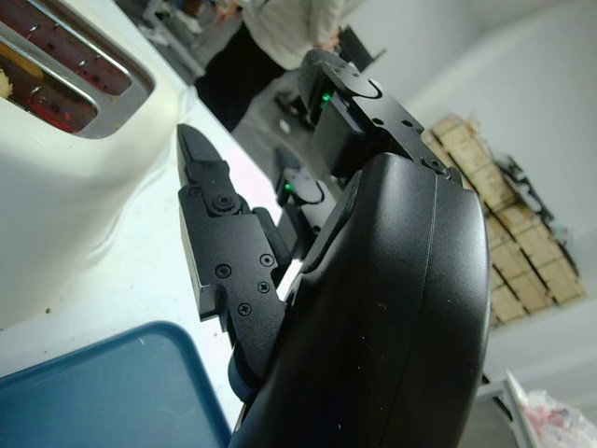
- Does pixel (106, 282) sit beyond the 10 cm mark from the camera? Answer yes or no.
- Yes
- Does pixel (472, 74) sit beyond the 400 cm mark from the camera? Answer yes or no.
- No
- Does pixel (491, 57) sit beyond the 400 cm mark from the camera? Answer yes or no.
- No
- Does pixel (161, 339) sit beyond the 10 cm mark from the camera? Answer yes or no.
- Yes
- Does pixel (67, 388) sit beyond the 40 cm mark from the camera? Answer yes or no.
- No
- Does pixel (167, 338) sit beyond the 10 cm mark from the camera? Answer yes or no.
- Yes
